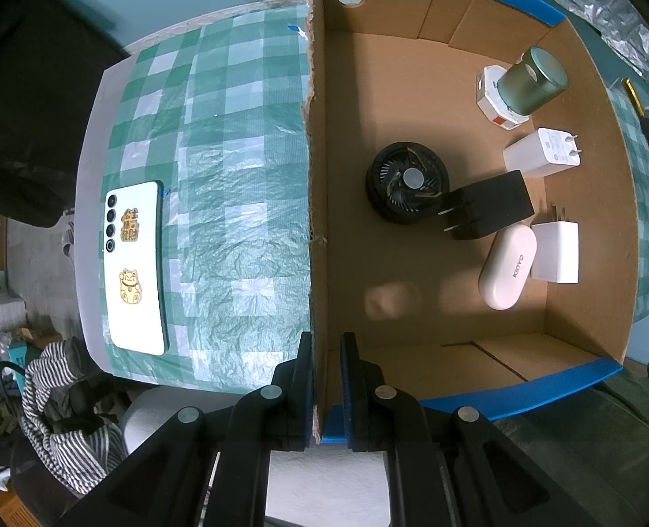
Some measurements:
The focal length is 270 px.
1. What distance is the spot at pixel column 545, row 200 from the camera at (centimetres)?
about 19.2 centimetres
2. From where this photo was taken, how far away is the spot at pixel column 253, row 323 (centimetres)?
about 20.6 centimetres
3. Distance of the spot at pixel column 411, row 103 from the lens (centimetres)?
about 19.3 centimetres
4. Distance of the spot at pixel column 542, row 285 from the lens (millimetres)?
about 196 millimetres
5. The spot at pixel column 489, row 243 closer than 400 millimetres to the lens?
yes
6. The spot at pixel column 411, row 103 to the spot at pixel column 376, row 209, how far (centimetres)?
about 10.4 centimetres
